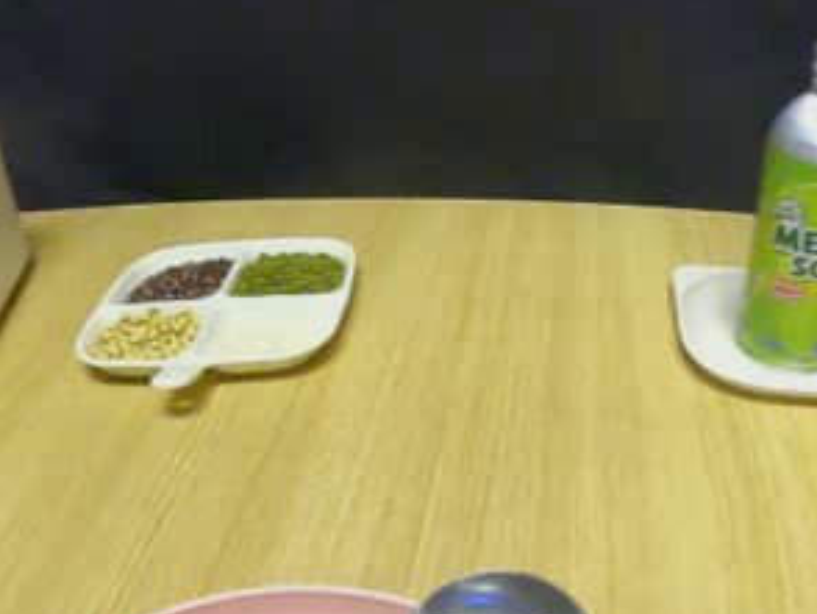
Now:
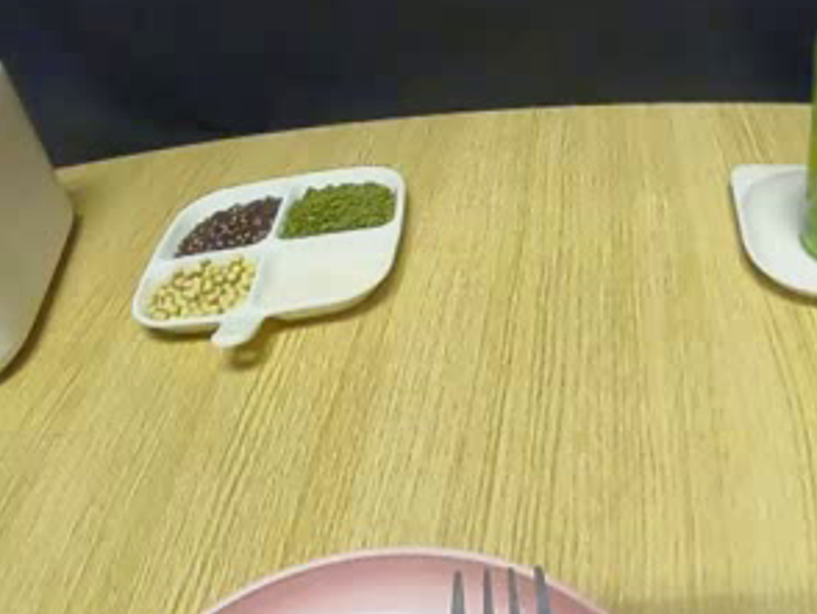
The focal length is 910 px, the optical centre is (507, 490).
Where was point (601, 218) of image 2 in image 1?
[543, 305]
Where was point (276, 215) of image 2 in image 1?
[227, 274]
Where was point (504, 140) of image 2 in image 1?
[455, 225]
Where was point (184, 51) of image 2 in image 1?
[158, 111]
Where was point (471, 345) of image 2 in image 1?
[404, 410]
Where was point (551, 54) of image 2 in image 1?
[509, 149]
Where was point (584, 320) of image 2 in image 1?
[518, 395]
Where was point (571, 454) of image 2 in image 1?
[495, 516]
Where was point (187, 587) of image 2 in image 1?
out of view
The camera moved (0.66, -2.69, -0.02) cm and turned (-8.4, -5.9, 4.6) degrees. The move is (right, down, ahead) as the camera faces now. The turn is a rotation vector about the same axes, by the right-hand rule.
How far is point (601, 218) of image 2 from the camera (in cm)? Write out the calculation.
In image 1: (543, 305)
Lens distortion: too large to triangulate
Estimated depth: about 49.6 cm
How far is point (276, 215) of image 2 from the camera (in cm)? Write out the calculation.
In image 1: (227, 274)
Lens distortion: too large to triangulate
Estimated depth: about 51.2 cm
